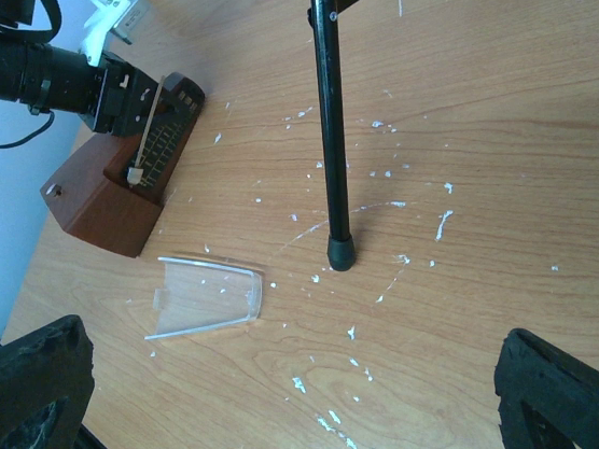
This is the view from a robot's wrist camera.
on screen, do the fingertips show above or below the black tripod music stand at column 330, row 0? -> Below
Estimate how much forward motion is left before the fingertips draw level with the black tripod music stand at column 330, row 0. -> 163 millimeters
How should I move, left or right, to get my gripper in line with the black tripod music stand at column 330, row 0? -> Right
